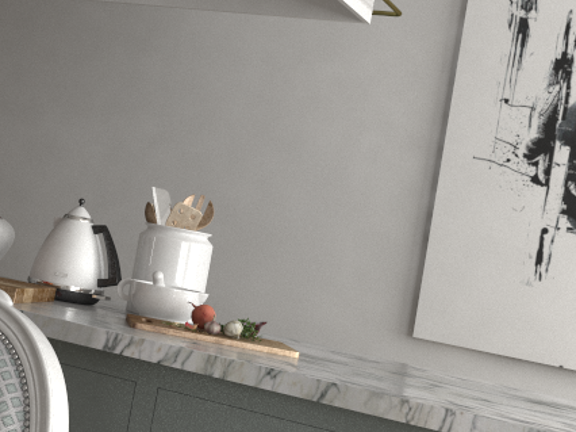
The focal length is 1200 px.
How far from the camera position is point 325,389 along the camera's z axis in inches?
78.5

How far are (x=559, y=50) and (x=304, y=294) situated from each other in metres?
1.13

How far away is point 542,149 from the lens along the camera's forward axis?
3826 mm

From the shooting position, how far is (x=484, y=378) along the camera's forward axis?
3.86m

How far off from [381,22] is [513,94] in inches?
20.2

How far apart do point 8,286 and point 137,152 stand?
2.04 meters

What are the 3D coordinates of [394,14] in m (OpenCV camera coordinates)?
(0.25, -0.48, 2.87)

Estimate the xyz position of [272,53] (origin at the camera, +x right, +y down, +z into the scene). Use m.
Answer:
(-0.05, -0.57, 4.20)

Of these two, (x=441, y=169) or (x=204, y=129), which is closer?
(x=441, y=169)

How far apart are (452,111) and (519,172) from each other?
0.95 ft

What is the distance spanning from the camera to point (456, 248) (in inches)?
153

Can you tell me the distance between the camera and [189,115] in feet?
14.0

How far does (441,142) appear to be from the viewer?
3975 millimetres

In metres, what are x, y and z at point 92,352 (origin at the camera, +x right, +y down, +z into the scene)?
(-0.37, 0.26, 2.24)

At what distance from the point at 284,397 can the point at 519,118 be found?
199cm

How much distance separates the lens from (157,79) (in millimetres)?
4337

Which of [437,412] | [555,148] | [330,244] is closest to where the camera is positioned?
[437,412]

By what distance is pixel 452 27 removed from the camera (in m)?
4.00

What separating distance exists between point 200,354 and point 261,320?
80.8 inches

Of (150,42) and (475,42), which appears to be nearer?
(475,42)

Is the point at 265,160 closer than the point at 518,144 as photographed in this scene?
No

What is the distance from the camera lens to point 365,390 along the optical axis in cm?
197

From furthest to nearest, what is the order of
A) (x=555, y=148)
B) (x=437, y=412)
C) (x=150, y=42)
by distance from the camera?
(x=150, y=42), (x=555, y=148), (x=437, y=412)
